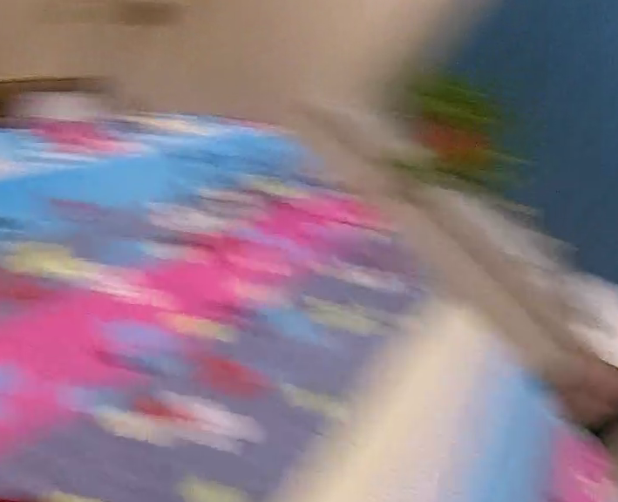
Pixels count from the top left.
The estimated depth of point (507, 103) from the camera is 230.2 cm.
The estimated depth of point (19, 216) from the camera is 70.7 cm.
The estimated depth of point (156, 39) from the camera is 196.0 cm.
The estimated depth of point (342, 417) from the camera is 80.2 cm.
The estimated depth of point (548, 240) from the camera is 231.3 cm.
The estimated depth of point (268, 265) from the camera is 97.6 cm.
